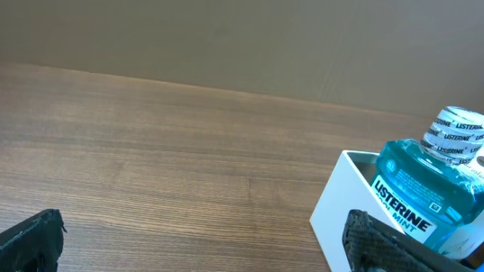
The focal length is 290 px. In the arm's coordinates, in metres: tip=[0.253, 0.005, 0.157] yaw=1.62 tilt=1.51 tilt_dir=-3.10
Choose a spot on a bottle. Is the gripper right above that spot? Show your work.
Bottle: pixel (424, 194)
Going straight down, the gripper lands: below the image
Offset right in the image ≈ 0.179 m
Offset up in the image ≈ 0.097 m
Image right, in the arm's axes = (cos(yaw), sin(yaw)) = (cos(1.62), sin(1.62)) = (-0.049, 0.999)
Image up, in the arm's axes = (-sin(yaw), cos(yaw)) = (-0.999, -0.049)
Move = offset right · image right + offset up · image up = 0.179 · (-0.049, 0.999) + 0.097 · (-0.999, -0.049) = (-0.106, 0.174) m
Target = tip + move = (0.253, 0.005) + (-0.106, 0.174) = (0.147, 0.179) m
Distance to move = √((-0.106)² + 0.174²) = 0.204 m
Lined up (within 0.02 m)? 0.204 ≥ 0.02, so no
